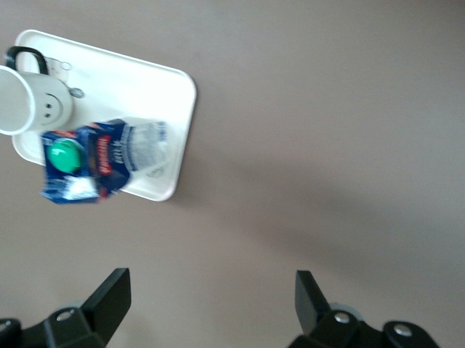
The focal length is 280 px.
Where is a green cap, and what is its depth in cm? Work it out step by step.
Position in the image: (63, 154)
Endpoints: (63, 141), (63, 171)
Size in the image = 171 - 141 = 30 px
True size ≈ 3.1 cm
Depth = focal length * true size / size in the image = 280 * 3.1 / 30 = 28.9 cm
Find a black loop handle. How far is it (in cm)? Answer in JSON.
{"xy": [13, 51], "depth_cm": 39.9}
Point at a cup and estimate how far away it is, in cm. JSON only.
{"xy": [36, 101], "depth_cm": 39.6}
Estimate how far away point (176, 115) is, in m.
0.450
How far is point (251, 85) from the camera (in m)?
0.425
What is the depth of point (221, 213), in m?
0.483
